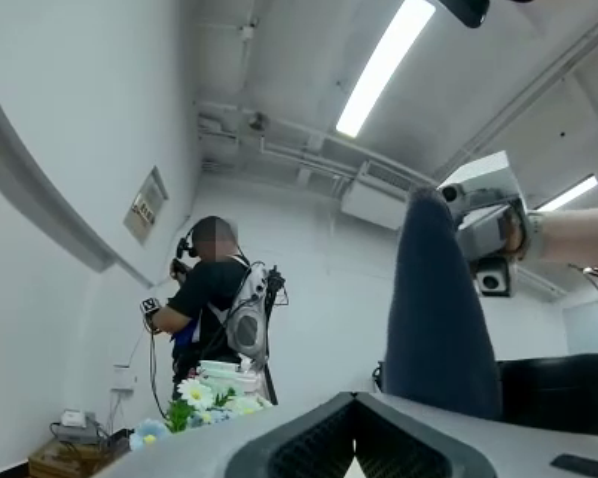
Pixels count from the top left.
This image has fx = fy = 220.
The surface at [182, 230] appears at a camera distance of 263 centimeters.
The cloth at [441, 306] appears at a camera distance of 9 centimeters.
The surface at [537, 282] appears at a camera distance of 298 centimeters.
